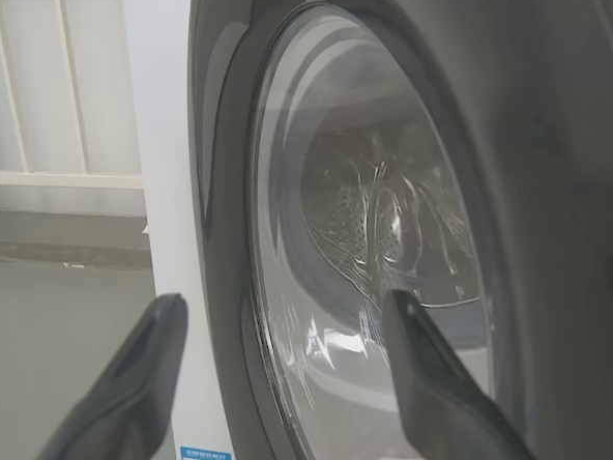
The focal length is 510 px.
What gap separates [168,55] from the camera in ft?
1.43

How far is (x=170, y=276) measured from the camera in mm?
513

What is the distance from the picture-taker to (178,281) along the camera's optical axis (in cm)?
51.2

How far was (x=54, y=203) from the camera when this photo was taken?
1.47 metres

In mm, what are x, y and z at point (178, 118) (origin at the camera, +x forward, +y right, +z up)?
(449, -114, 100)

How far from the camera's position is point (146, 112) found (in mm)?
454

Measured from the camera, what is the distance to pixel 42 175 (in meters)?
1.38

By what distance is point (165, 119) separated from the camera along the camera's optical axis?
0.45m

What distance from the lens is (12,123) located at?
4.400ft

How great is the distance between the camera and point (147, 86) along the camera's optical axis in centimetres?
44.6
